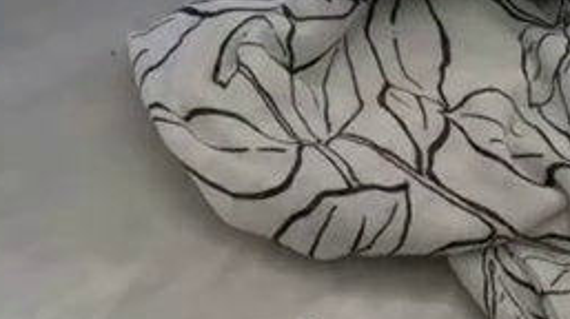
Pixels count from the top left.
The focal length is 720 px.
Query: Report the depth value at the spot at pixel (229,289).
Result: Maybe 0.182 m.
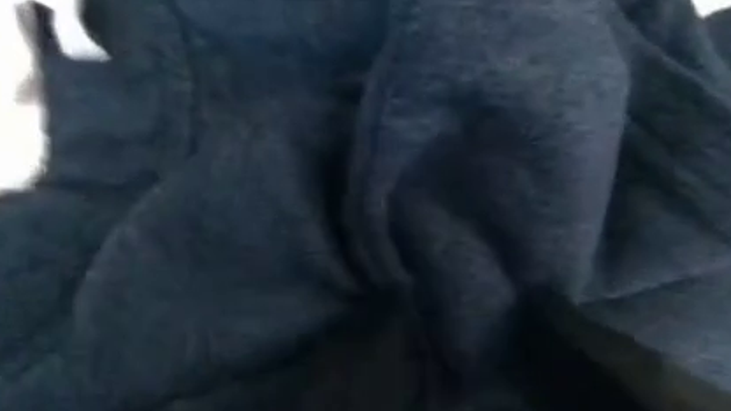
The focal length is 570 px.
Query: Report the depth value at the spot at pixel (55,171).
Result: Maybe 0.122 m.
